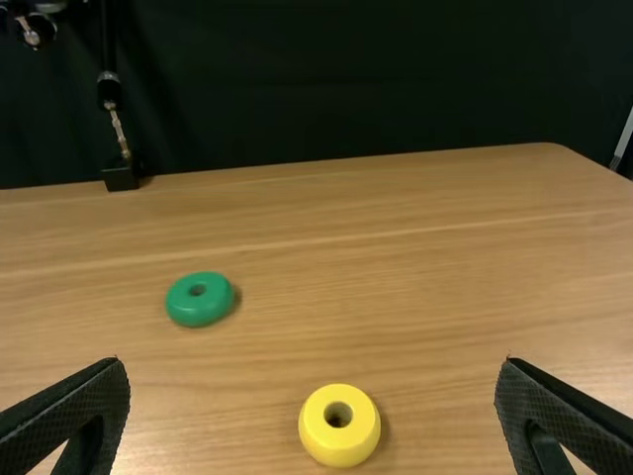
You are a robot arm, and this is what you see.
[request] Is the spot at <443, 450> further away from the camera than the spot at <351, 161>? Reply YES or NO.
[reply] NO.
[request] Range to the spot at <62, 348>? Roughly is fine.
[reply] 31cm.
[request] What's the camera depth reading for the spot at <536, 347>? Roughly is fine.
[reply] 28cm.
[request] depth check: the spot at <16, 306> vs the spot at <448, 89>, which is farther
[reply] The spot at <448, 89>.
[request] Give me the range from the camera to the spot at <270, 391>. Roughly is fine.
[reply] 27cm.
